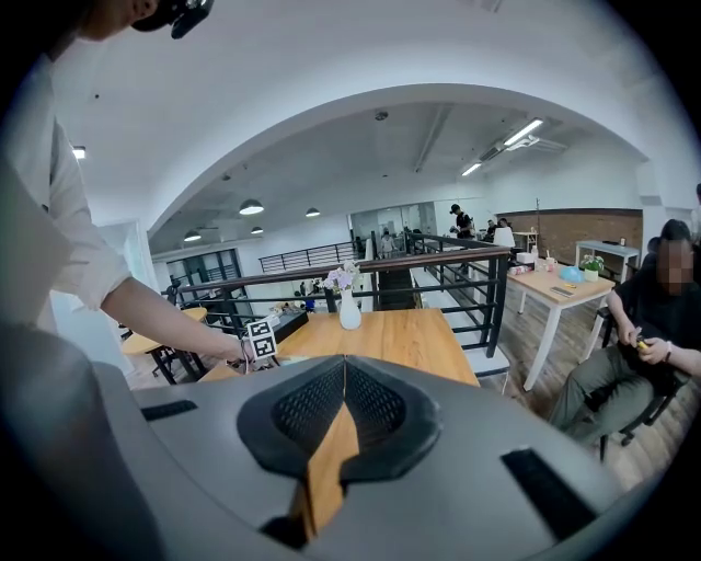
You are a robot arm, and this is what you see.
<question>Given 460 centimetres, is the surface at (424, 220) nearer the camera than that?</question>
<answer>Nope.</answer>
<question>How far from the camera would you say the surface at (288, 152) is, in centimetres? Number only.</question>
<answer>325.1</answer>
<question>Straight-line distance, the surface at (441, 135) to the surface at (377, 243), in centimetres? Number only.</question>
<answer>451.6</answer>
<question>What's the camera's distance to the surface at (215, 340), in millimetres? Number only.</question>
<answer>375</answer>
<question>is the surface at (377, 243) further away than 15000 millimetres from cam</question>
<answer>Nope.</answer>
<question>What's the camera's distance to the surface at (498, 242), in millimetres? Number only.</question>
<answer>1256</answer>
